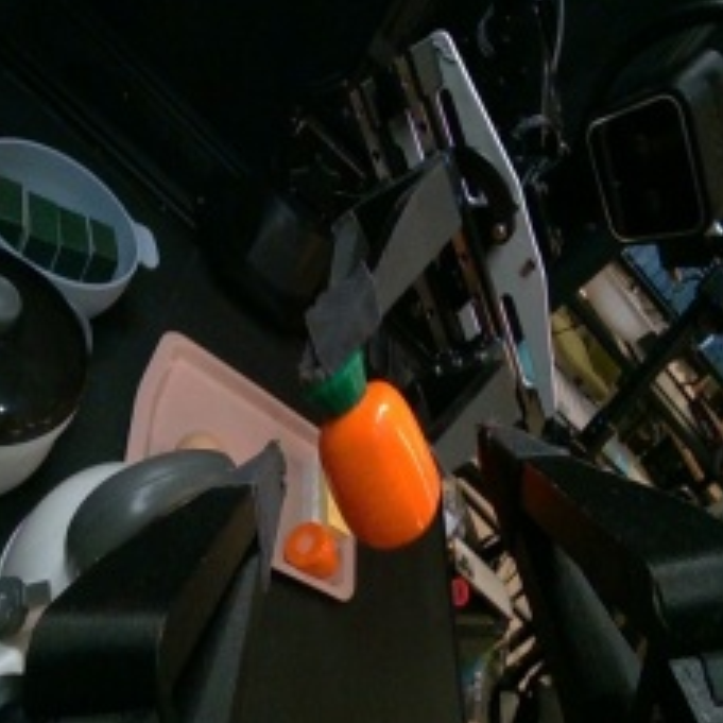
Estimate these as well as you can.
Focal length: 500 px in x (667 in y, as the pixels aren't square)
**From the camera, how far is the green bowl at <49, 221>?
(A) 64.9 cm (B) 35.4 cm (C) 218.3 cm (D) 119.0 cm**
B

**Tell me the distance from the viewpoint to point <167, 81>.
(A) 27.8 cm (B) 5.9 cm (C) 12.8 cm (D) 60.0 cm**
D

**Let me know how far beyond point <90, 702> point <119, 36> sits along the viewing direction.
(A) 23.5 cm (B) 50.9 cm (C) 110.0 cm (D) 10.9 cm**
B

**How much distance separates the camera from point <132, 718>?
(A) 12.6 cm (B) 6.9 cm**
B

